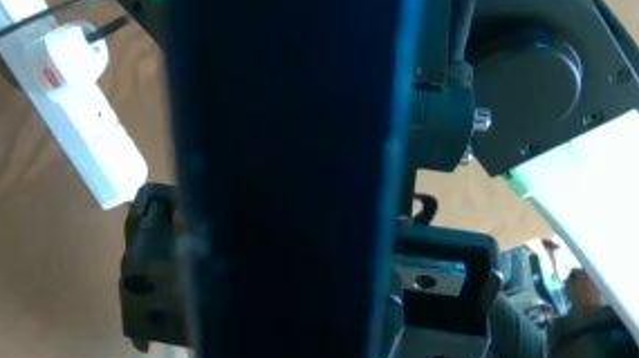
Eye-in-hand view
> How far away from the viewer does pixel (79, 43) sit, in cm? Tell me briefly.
Close to 54 centimetres.
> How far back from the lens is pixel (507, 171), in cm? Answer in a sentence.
I'd estimate 26 centimetres.
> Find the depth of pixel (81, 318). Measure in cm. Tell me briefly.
53 centimetres.
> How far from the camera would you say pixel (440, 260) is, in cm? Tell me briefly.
Maybe 20 centimetres.
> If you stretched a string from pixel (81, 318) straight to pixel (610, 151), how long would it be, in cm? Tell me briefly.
approx 40 centimetres
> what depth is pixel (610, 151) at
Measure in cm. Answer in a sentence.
The depth is 26 centimetres.
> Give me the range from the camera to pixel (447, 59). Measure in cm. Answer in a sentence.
It's about 21 centimetres away.
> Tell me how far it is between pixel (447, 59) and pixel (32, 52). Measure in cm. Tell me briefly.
About 41 centimetres apart.
